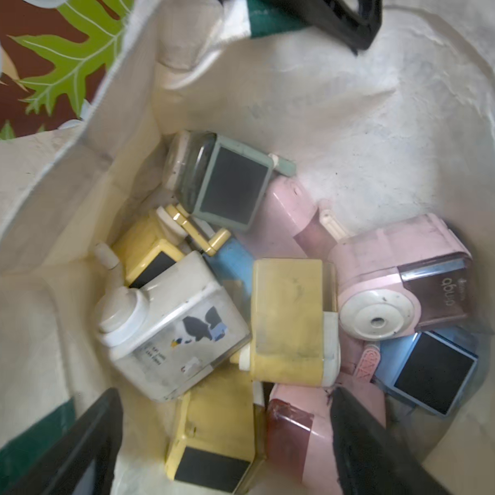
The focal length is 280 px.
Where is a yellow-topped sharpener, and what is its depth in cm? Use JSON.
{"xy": [216, 449], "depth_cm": 17.3}
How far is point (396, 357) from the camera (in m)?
0.213
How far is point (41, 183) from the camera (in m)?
0.095
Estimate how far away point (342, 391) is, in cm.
9.0
